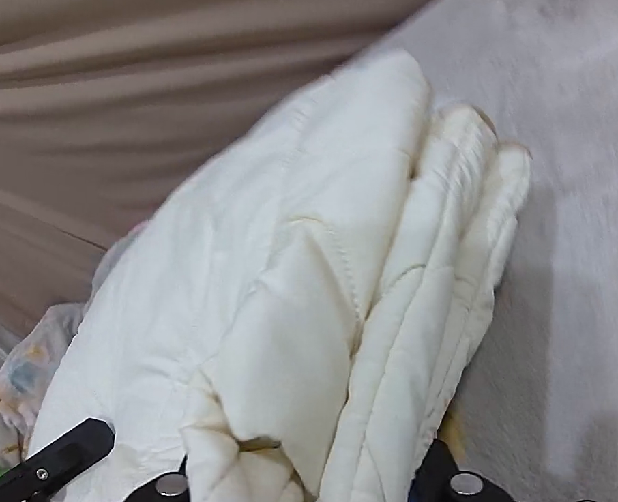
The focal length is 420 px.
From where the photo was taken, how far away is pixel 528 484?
0.405 feet

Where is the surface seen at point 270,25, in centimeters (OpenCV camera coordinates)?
(-4.7, -27.5, 46.1)

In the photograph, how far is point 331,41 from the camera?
0.49 meters

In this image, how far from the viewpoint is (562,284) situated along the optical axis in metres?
0.17

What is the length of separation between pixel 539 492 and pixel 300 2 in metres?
0.51

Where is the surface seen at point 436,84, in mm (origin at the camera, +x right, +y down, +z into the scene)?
(110, -148, 341)

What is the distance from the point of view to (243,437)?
77 millimetres

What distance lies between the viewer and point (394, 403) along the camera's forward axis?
0.270ft

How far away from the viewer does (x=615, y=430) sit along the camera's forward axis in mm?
112

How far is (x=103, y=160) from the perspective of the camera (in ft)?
2.00

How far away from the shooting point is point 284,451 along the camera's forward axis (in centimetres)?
7.7

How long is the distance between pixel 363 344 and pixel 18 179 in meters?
0.79

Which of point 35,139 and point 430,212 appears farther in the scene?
point 35,139

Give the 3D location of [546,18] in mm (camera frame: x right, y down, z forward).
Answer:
(194, -201, 273)

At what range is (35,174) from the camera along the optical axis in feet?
2.06

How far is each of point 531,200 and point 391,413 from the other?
17.9 centimetres

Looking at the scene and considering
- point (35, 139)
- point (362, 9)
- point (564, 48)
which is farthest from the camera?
point (35, 139)

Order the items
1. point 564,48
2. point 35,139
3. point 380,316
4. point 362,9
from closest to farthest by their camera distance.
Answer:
point 380,316
point 564,48
point 362,9
point 35,139

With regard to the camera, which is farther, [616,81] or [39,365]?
[39,365]

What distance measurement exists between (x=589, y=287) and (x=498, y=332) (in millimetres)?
48

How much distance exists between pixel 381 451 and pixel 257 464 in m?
0.03

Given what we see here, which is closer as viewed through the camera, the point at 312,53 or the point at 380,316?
the point at 380,316

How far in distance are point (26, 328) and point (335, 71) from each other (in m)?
0.91
